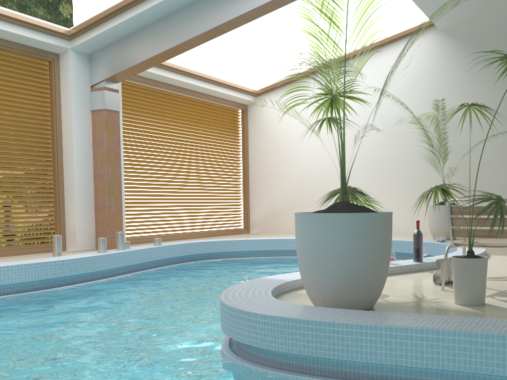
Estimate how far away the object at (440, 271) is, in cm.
515.1
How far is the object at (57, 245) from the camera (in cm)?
785.1
